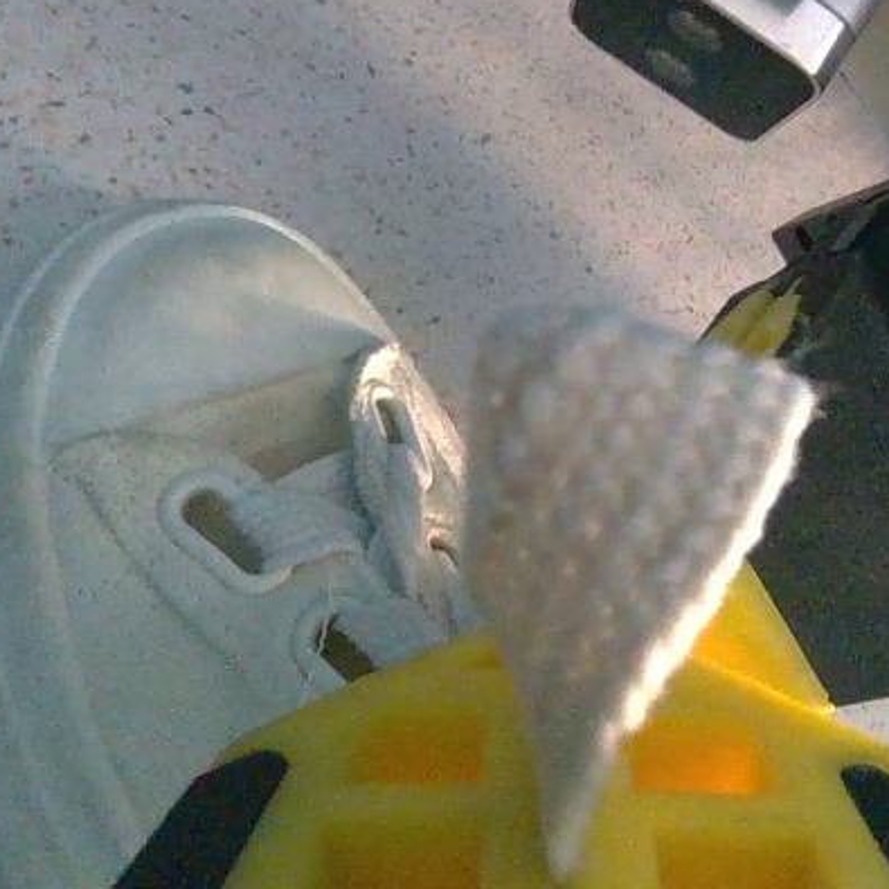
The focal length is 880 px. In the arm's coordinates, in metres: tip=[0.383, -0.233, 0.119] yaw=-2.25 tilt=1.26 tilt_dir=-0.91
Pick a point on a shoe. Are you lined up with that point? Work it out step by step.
Shoe: pixel (102, 487)
Spot straight below the gripper: (219, 840)
Error right in the picture ≈ -0.044 m
Error up in the picture ≈ 0.035 m
Picture right, in the arm's axes = (cos(yaw), sin(yaw)) = (cos(-2.25), sin(-2.25)) = (-0.628, -0.778)
Picture up, in the arm's axes = (-sin(yaw), cos(yaw)) = (0.778, -0.628)
Move = error right × picture right + error up × picture up = -0.044 × (-0.628, -0.778) + 0.035 × (0.778, -0.628) = (0.055, 0.012) m
Goal = tip + move = (0.383, -0.233) + (0.055, 0.012) = (0.438, -0.221) m
Distance to move = √(0.055² + 0.012²) = 0.056 m
Lined up (within 0.02 m)? 0.056 ≥ 0.02, so no
